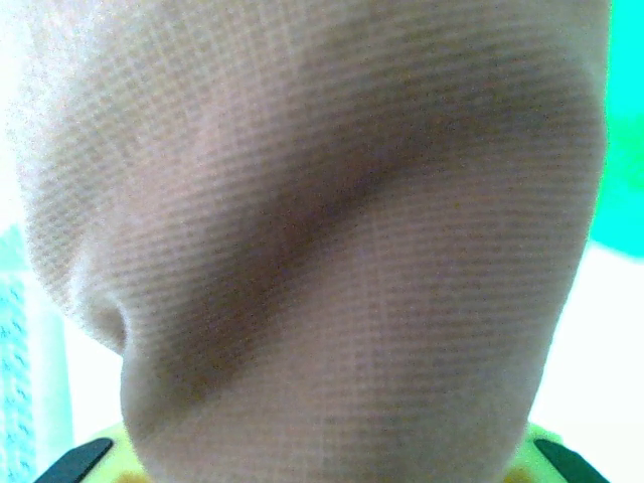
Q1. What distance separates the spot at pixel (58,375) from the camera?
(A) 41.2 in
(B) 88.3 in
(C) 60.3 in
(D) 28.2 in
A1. D

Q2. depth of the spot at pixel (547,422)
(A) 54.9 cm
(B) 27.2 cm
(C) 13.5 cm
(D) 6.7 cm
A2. B

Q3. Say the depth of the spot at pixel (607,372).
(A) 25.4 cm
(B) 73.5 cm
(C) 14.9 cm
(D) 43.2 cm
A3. A

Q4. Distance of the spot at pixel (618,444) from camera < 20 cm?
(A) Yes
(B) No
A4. B

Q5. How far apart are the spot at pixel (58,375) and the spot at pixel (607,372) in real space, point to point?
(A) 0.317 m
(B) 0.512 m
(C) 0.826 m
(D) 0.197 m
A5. C

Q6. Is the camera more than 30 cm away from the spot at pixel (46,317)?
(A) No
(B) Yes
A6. B

